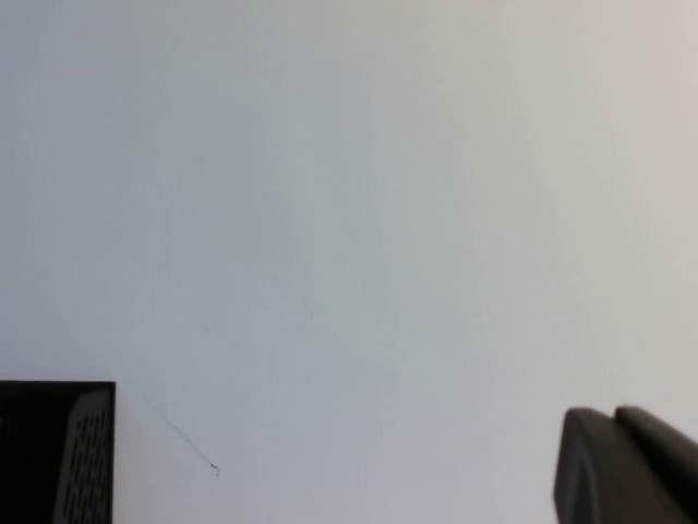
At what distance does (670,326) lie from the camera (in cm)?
57.5

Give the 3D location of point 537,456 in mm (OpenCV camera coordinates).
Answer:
(167, 159, 585)

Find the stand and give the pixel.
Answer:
(53, 448)

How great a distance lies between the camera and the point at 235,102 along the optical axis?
0.586 metres

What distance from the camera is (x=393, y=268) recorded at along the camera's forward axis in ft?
1.923

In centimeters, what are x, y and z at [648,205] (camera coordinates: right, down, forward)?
(25.9, -6.1, 57.2)

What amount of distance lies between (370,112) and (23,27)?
31.4 cm

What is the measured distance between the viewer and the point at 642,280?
22.63 inches

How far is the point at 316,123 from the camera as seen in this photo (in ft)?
1.917

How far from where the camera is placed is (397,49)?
0.578 m

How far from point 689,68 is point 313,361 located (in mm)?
411

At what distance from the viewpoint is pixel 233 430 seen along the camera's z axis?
597 millimetres

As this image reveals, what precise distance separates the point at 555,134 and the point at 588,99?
4.0cm

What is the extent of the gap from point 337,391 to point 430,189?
0.197 metres

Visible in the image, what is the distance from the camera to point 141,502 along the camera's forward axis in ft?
1.979
